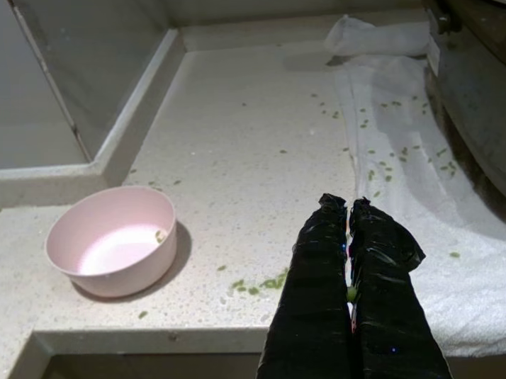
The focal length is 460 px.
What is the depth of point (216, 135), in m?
0.610
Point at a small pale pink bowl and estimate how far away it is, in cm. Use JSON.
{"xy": [113, 235], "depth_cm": 48.7}
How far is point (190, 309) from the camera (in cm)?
41.2
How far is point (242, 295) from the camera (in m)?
0.419
